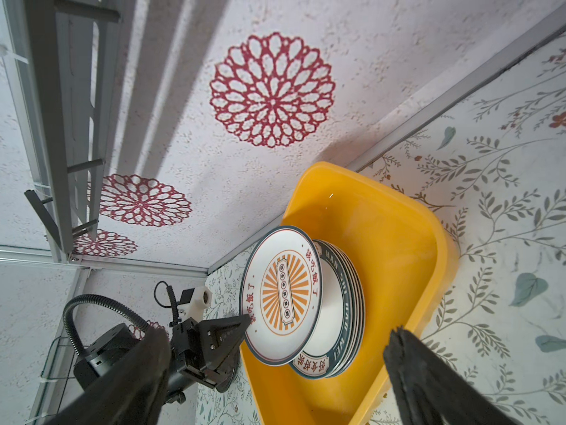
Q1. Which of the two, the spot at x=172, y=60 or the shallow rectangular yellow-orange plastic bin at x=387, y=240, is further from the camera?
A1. shallow rectangular yellow-orange plastic bin at x=387, y=240

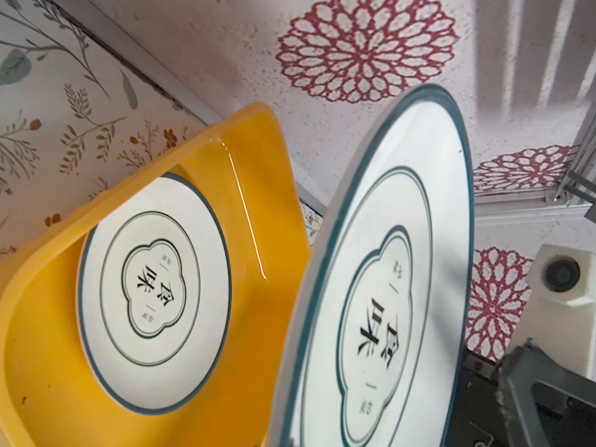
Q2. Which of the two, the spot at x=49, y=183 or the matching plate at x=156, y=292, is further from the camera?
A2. matching plate at x=156, y=292

